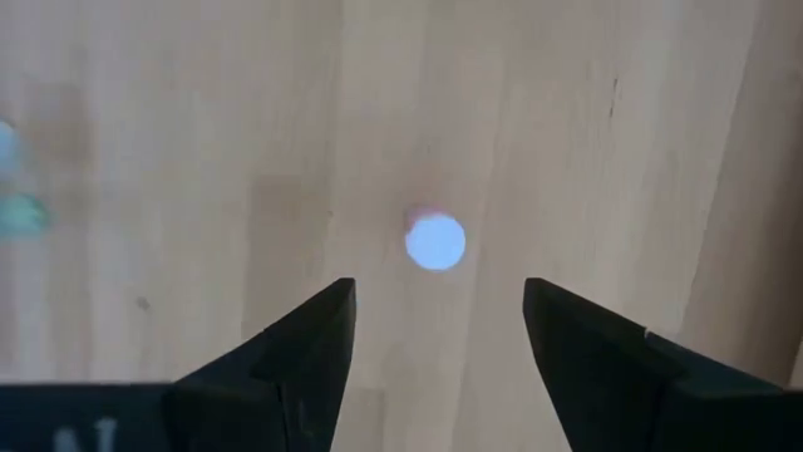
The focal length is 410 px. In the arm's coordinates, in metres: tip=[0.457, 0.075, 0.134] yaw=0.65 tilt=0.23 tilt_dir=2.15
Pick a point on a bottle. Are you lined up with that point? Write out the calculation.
Bottle: at (436, 241)
Where the gripper would land: (420, 242)
Gap right in the image ≈ 0.007 m
Gap up in the image ≈ 0.001 m
Image right, in the arm's axes = (cos(yaw), sin(yaw)) = (cos(0.65), sin(0.65)) = (0.796, 0.605)
Image up, in the arm's axes = (-sin(yaw), cos(yaw)) = (-0.605, 0.796)
Move = gap right × image right + gap up × image up = 0.007 × (0.796, 0.605) + 0.001 × (-0.605, 0.796) = (0.005, 0.005) m
Goal = tip + move = (0.457, 0.075) + (0.005, 0.005) = (0.462, 0.080) m
Distance to move = √(0.005² + 0.005²) = 0.007 m
Lined up (within 0.02 m)? 0.007 < 0.02, so yes
